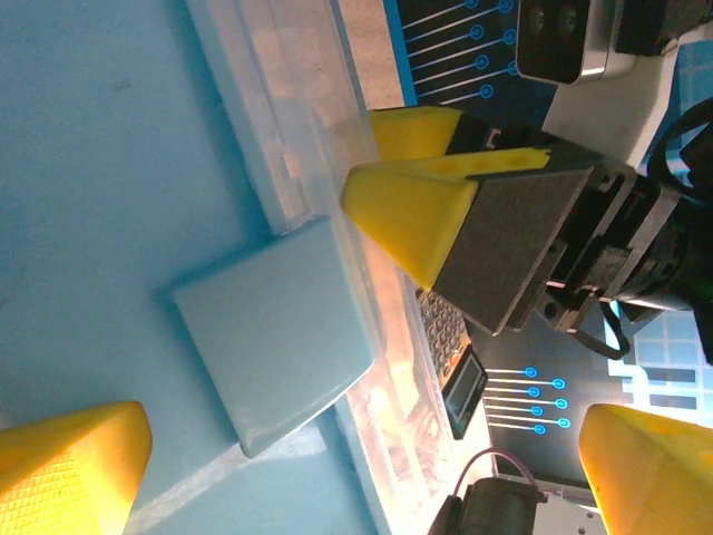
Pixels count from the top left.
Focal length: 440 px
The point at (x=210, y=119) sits 4.0 inches from the camera.
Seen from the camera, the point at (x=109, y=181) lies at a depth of 3.4 inches.
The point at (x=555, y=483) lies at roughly 28.5 inches from the camera.
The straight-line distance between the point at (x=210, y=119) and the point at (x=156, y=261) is 1.4 inches.
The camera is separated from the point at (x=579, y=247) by 5.7 inches.
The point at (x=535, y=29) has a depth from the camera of 6.4 inches.
